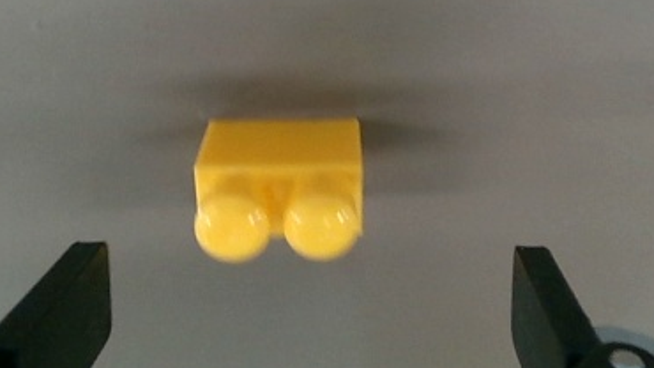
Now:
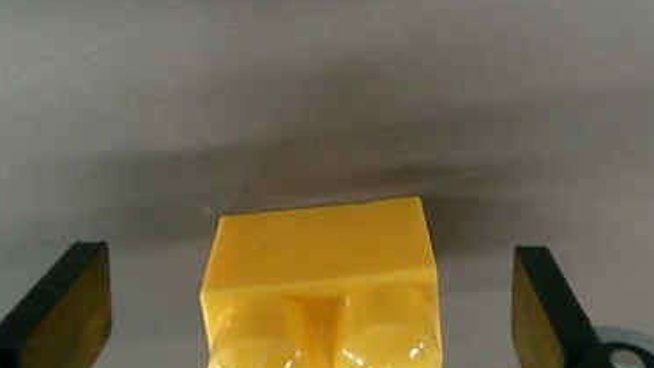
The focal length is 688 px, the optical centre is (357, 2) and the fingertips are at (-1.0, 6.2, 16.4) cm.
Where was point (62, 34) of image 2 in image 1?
out of view
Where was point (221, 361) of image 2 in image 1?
[206, 213]
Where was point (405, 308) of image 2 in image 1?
[337, 188]
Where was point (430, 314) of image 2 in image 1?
[354, 193]
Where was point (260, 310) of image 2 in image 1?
[235, 183]
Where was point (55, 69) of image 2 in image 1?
out of view
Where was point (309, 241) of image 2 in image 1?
[273, 142]
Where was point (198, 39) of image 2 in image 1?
out of view
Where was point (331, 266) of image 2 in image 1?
[288, 157]
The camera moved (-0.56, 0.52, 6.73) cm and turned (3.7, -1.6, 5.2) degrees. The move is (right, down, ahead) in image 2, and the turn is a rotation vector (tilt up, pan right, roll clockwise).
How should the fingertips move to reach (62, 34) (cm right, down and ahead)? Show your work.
Same point in image 1: out of view, so can't triangulate
Depth by eye ≈ 19.2 cm
Right of the camera = (x - centre x) × depth / focal length = (62 - 357) × 19.2 / 688 = -8.2 cm
Down from the camera = (y - centre y) × depth / focal length = (34 - 2) × 19.2 / 688 = 0.9 cm
Offset = (right, down, depth) - fingertips = (-8.2, 0.9, 19.2) - (-1.0, 6.2, 16.4) = (-7.2, -5.3, 2.8) cm
If I closed now, would that point be between the fingertips? no
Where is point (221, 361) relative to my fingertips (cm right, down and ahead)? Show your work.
Same point in image 1: (206, 213)
Lens distortion: small
With the camera's turn undone = (206, 213) rotated by (-3.7, 1.6, -5.2) degrees = (245, 274)
Parallax in y = 274 - 361 = -87 px
Pixels from centre = 274 - 2 = 272 px
Depth = (focal length × move down - pixels from centre × move ahead) / parallax = (688 × 0.52 - 272 × 6.73) / (-87) = (357.76 - 1830.56) / (-87) = -1472.8 / (-87) = 16.9 cm
Right of the camera = (x - centre x) × depth / focal length = (221 - 357) × 16.9 / 688 = -3.3 cm
Down from the camera = (y - centre y) × depth / focal length = (361 - 2) × 16.9 / 688 = 8.8 cm
Offset = (right, down, depth) - fingertips = (-3.3, 8.8, 16.9) - (-1.0, 6.2, 16.4) = (-2.3, 2.6, 0.5) cm
If I closed now, would that point be between the fingertips? no
